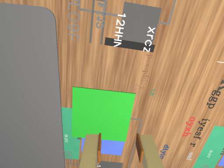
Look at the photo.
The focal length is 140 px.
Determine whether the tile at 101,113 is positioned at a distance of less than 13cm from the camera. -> No.
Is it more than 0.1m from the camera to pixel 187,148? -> Yes.
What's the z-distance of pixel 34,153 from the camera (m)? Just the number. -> 0.264
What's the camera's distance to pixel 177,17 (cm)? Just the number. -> 17.9
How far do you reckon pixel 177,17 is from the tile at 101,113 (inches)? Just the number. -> 7.0
